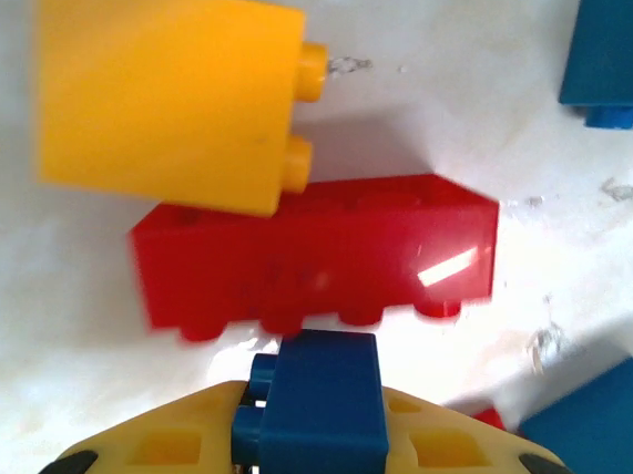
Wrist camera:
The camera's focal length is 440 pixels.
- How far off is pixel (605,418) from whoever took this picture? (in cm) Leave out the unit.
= 11.6
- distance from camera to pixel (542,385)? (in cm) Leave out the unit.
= 12.7
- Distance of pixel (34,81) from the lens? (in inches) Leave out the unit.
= 3.6
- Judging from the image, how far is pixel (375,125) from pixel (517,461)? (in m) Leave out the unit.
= 0.071
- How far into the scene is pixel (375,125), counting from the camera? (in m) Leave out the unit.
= 0.101
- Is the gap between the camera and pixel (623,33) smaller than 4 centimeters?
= No.
